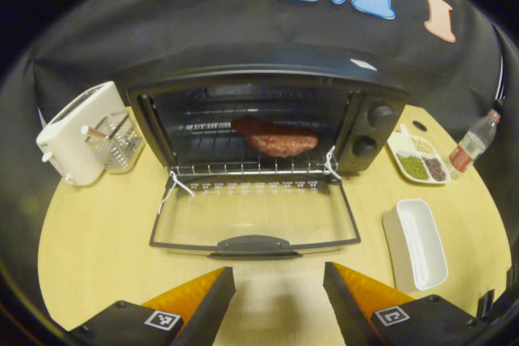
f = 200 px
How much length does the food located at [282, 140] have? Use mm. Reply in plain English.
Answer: Somewhere around 123 mm.
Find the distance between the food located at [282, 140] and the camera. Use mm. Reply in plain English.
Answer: I'd say 282 mm.
